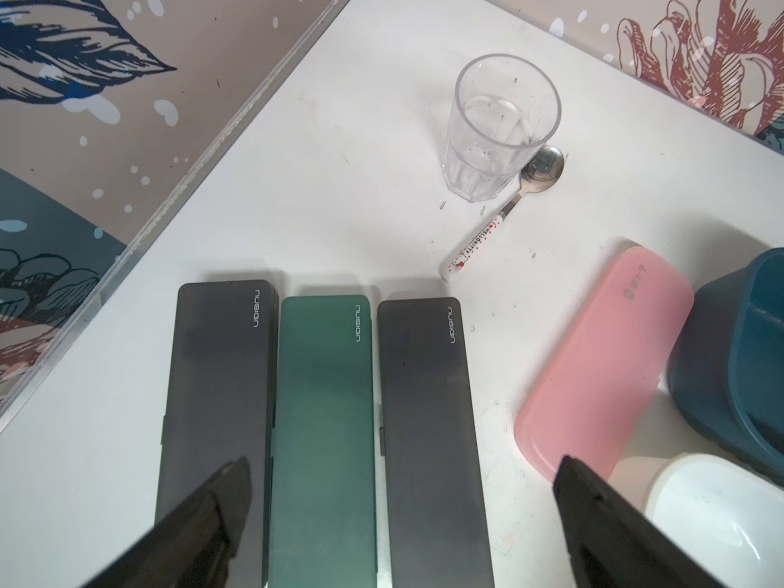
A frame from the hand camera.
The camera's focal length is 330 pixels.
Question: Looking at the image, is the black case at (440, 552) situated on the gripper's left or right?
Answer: right

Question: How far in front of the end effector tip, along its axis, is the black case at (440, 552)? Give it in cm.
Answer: roughly 6.0 centimetres

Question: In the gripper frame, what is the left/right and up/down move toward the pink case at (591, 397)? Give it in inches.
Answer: 6.1 inches to the right, then 4.3 inches down

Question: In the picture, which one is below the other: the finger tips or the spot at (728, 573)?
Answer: the spot at (728, 573)

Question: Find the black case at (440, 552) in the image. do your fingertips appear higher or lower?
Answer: higher

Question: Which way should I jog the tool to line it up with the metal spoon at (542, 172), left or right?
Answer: right

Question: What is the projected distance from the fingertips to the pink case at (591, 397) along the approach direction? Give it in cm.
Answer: roughly 14.2 centimetres

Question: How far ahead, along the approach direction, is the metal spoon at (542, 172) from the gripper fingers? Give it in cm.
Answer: roughly 27.2 centimetres

